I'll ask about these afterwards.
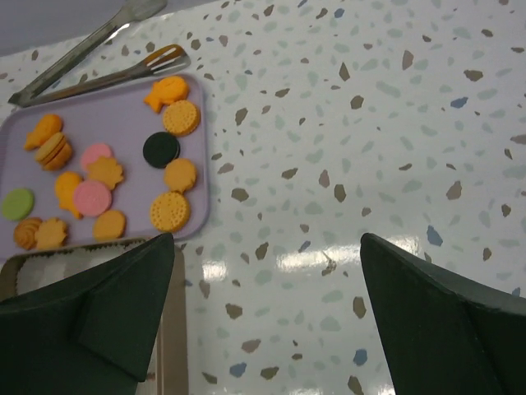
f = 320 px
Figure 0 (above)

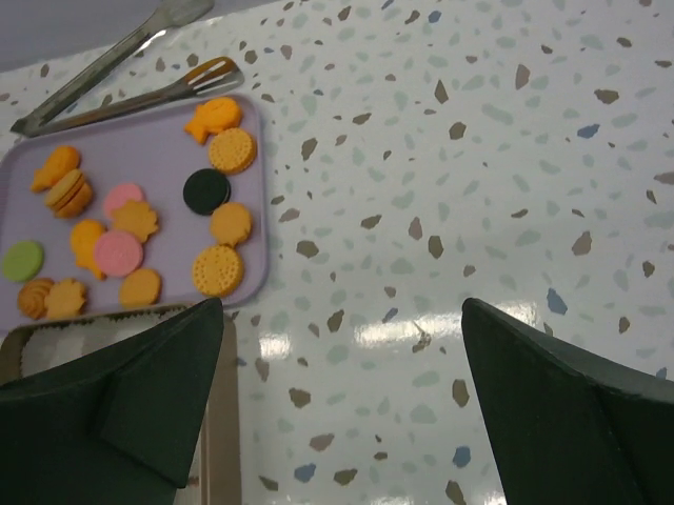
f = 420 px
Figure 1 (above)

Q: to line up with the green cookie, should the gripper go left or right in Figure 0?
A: left
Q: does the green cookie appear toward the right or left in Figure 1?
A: left
